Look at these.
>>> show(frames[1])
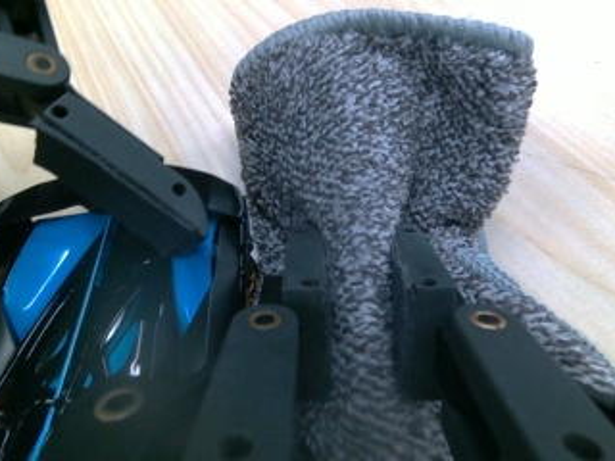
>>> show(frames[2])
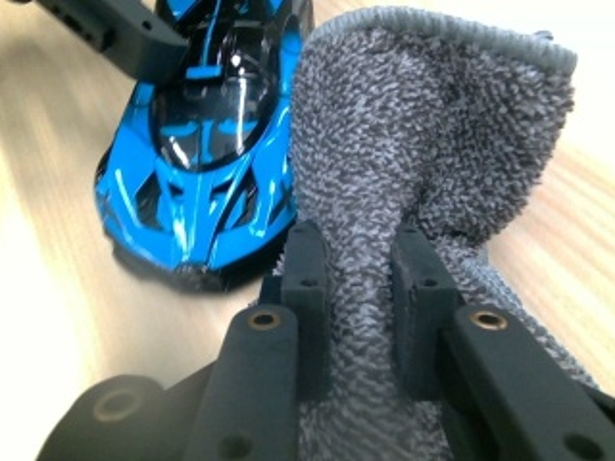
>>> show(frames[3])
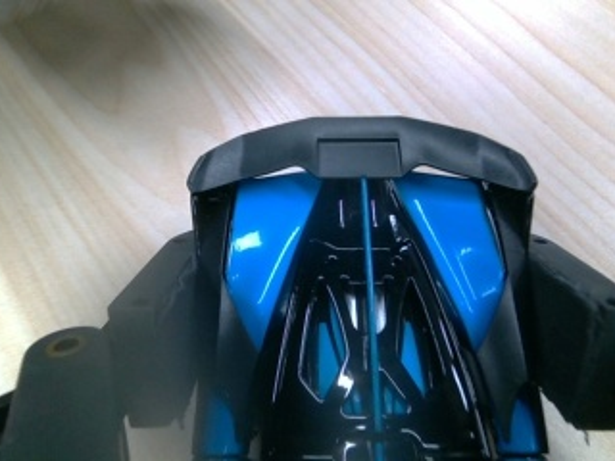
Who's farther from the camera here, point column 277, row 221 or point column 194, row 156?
Point column 194, row 156
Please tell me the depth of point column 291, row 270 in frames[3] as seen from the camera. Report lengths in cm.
~7.2 cm
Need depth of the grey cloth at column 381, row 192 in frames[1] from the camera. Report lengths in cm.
~8.3 cm
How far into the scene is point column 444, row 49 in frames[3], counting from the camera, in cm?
~14.2 cm
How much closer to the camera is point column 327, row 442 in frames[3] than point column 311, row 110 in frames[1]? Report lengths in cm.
2.3 cm
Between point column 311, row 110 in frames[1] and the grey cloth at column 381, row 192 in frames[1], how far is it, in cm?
~2.4 cm
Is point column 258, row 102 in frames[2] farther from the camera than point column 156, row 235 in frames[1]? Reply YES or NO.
YES
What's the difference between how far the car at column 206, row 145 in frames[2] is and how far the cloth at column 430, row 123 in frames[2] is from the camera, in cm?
~4.1 cm
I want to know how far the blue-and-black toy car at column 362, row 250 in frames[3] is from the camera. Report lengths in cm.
~7.3 cm
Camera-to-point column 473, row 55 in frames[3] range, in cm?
~14.1 cm
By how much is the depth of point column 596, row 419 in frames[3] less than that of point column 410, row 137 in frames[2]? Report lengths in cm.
2.6 cm
